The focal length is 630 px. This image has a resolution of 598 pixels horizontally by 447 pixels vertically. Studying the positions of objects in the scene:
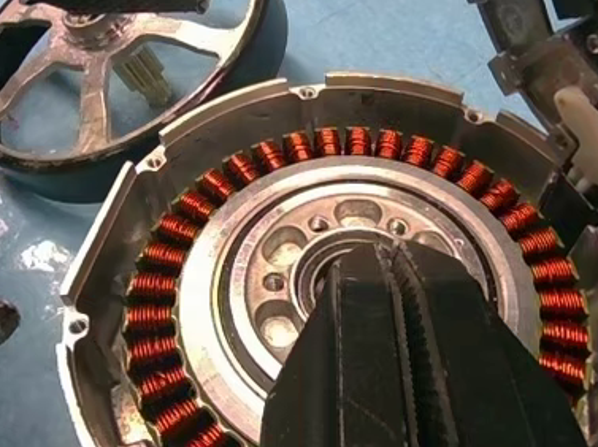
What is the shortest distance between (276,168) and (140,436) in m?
0.06

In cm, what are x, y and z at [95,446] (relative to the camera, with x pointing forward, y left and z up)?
(9.0, 2.9, -3.1)

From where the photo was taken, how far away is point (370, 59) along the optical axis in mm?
186

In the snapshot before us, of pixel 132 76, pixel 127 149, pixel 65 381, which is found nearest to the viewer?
pixel 65 381

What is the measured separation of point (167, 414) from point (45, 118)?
112 millimetres

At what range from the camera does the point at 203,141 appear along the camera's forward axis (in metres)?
0.13

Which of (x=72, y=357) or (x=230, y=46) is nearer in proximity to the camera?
(x=72, y=357)

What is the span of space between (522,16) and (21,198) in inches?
4.98

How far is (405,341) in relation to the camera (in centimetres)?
7.1

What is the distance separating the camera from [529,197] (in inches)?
4.94

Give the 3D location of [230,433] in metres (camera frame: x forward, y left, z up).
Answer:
(0.099, 0.010, -0.032)

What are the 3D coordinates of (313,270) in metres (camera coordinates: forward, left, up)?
(0.113, -0.003, -0.008)

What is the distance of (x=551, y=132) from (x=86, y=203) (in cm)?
10.3

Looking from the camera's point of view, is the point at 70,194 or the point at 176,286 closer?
the point at 176,286

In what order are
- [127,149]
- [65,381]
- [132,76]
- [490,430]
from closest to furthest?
[490,430] < [65,381] < [127,149] < [132,76]

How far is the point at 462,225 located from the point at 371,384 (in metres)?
0.06

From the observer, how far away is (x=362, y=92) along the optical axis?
13.3cm

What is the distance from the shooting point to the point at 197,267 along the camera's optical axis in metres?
0.11

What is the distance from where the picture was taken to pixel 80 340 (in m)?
0.10

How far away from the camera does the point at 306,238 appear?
0.378ft

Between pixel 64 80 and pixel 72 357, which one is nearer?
pixel 72 357

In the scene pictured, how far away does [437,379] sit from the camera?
0.07 meters

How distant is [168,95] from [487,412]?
0.14 metres
